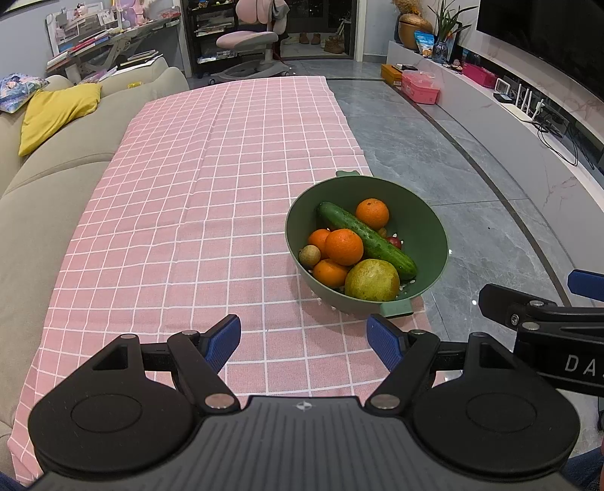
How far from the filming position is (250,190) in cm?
51.4

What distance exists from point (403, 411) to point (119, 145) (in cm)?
98.6

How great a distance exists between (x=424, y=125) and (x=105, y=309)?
1898 millimetres

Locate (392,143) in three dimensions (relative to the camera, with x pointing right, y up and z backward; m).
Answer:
(0.480, 0.607, -1.435)

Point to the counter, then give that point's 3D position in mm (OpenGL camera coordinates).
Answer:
(189, 189), at (-233, 127, -525)

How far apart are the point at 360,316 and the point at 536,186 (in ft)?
4.84

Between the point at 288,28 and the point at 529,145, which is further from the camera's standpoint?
the point at 288,28

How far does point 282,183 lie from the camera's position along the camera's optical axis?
526 millimetres

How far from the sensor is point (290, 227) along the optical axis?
1.156 ft

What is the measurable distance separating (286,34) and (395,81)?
103.6 centimetres

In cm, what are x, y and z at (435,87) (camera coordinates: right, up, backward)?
(100.7, 128.4, -176.2)

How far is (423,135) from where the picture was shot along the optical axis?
151.6 centimetres

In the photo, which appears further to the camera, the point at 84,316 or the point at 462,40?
the point at 462,40

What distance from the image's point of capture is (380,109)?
1725 millimetres

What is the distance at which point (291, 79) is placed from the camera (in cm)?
92.8

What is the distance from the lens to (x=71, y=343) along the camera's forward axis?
32.3 centimetres

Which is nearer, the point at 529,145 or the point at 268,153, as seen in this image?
the point at 268,153

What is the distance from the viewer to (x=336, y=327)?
35.2cm
